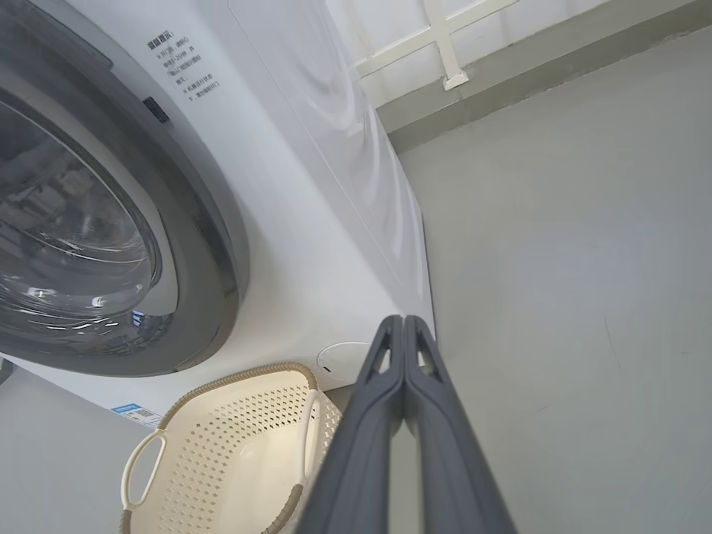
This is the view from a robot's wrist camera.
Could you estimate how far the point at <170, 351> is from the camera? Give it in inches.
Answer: Its depth is about 17.4 in.
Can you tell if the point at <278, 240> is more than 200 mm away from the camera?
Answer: yes
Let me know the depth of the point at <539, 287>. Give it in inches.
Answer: That's 20.2 in.
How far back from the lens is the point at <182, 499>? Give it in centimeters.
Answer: Estimated at 53.0 cm.
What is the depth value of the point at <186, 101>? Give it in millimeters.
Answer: Approximately 283 mm.
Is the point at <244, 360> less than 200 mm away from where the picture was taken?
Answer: no
